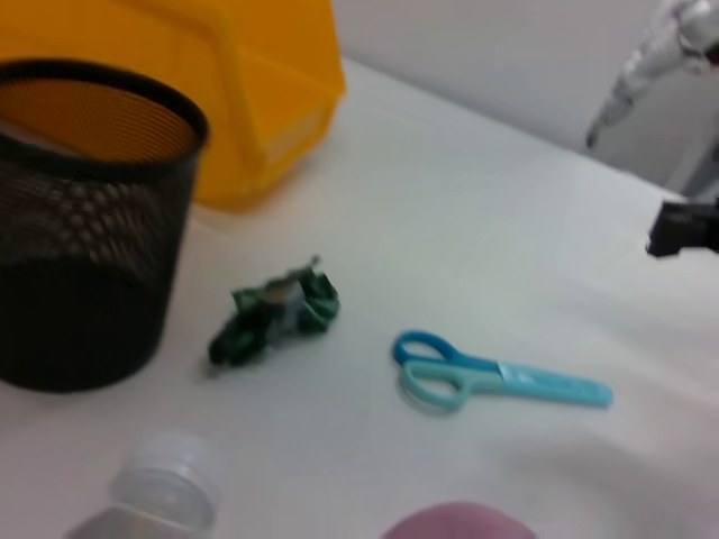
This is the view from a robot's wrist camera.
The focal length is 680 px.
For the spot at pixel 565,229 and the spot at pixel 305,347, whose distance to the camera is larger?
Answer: spot at pixel 565,229
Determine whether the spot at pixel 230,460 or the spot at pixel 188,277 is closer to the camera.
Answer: spot at pixel 230,460
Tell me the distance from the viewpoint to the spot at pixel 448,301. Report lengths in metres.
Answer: 0.408
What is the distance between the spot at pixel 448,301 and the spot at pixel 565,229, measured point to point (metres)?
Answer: 0.187
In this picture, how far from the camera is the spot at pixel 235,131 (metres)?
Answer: 0.366
